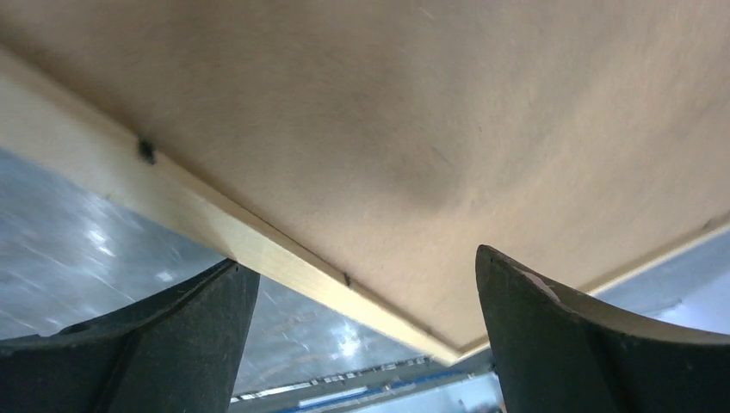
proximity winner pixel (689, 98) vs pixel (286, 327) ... Pixel (689, 98)
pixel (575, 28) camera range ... 0.113m
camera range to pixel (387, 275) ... 0.192m
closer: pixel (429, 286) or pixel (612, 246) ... Pixel (429, 286)
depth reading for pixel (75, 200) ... 0.104m
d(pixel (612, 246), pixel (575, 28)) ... 0.220m
